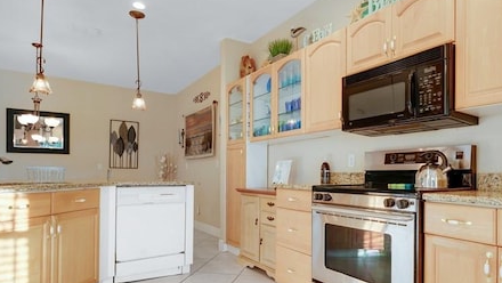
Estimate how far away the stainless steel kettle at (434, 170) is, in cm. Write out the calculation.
Edge pixels: (432, 151), (432, 190)
True span ≈ 23.3 cm
Apparent span = 190 − 151 = 39 px
Focal length ≈ 320 px
Distance = focal length × true span ÷ apparent span = 320 × 23.3 ÷ 39 = 191.2 cm
